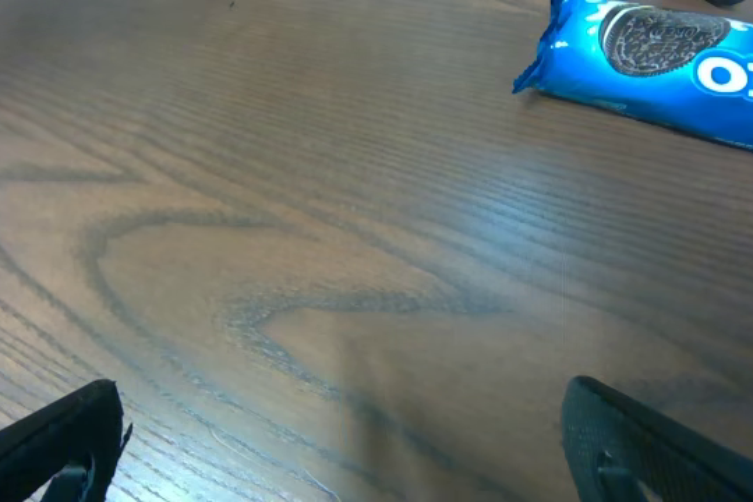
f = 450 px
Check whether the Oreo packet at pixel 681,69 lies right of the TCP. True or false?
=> true
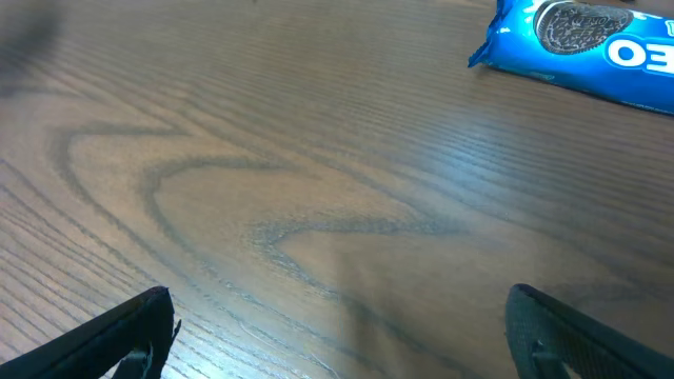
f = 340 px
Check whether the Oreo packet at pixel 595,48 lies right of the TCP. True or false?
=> true
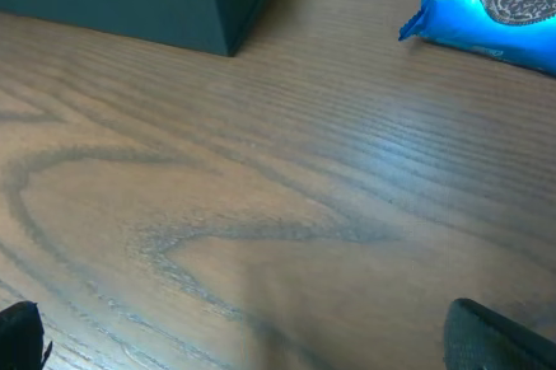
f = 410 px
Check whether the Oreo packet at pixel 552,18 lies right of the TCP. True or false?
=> true
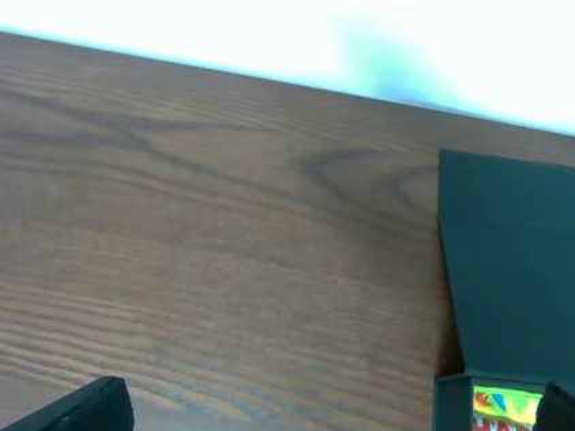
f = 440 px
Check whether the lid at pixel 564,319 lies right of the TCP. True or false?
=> true
